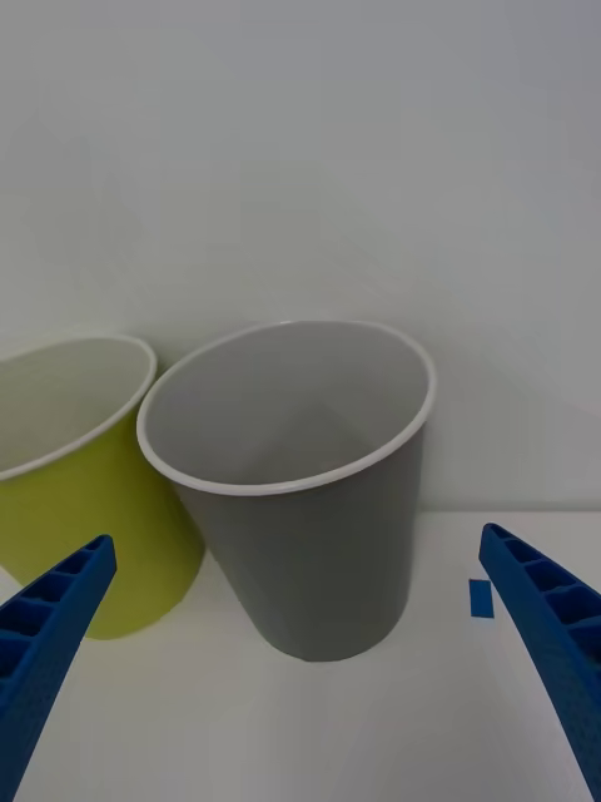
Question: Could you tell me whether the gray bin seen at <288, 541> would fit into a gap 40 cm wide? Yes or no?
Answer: yes

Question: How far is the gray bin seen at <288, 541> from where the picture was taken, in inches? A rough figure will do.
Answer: approximately 12 in

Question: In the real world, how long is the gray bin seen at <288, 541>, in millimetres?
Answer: approximately 259 mm

